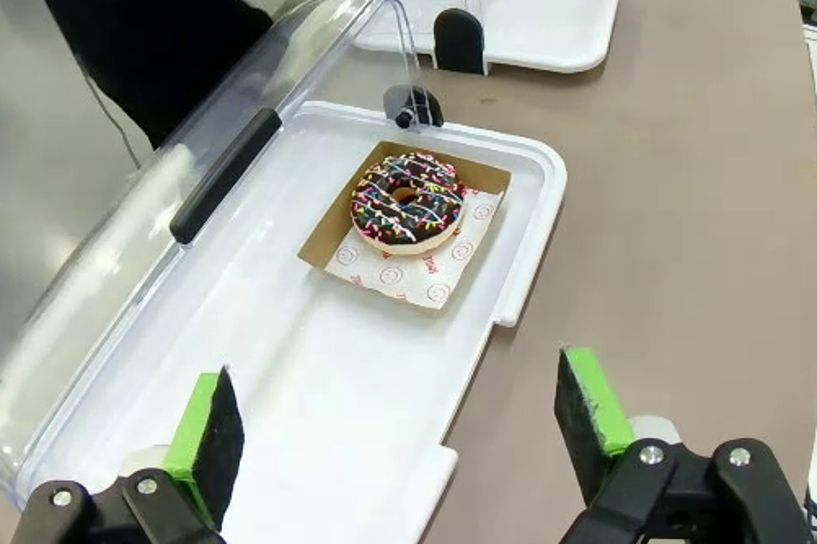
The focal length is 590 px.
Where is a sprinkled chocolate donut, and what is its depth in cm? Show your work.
Location: (406, 207)
Opposite edges: (353, 202), (462, 202)
Apparent size = 462 - 353 = 109 px
Actual size ≈ 9.0 cm
Depth = focal length * actual size / apparent size = 590 * 9.0 / 109 = 48.7 cm
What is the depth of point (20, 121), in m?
2.41
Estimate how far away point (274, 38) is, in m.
0.41
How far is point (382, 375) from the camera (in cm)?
41.5
